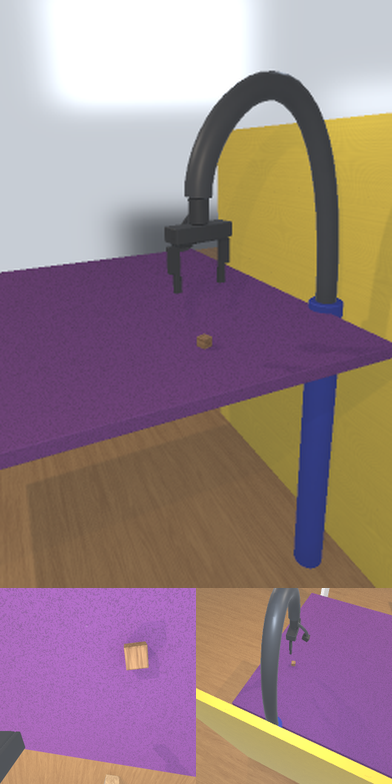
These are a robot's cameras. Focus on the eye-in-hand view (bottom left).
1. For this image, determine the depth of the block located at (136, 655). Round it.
approximately 18 cm
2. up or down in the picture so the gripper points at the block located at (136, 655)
up
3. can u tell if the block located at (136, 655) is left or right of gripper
right
